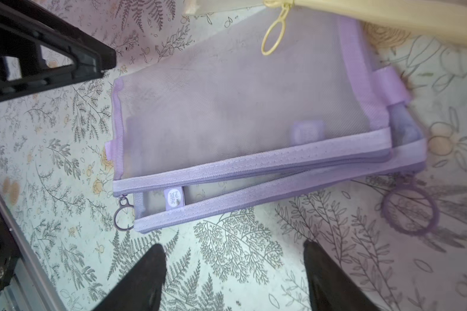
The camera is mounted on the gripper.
Where in the image do you see a purple pencil pouch, and how far from the camera (in centimeters)?
Answer: <245, 112>, 17 centimeters
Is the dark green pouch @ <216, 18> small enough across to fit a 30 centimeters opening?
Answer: Not in this picture.
